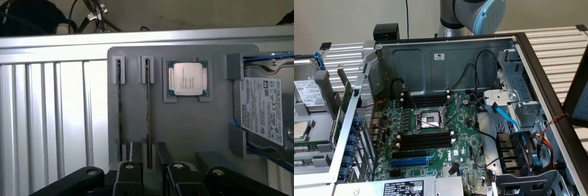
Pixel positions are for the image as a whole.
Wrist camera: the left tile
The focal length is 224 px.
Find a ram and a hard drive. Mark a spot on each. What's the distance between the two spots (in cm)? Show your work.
Ram: at (149, 108), depth ≈ 29.2 cm
Hard drive: at (271, 113), depth ≈ 21.7 cm
Gap in the image plane ≈ 11.5 cm
Depth gap = 29.2 − 21.7 = 7.5 cm
Total distance = √(gap in the image plane² + depth gap²) = √(11.5² + 7.5²) = 13.7 cm
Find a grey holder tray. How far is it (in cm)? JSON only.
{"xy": [189, 136], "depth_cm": 29.7}
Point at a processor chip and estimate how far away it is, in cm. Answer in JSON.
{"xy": [188, 79], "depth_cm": 28.6}
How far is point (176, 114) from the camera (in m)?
0.297
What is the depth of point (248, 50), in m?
0.302
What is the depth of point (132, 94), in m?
0.297
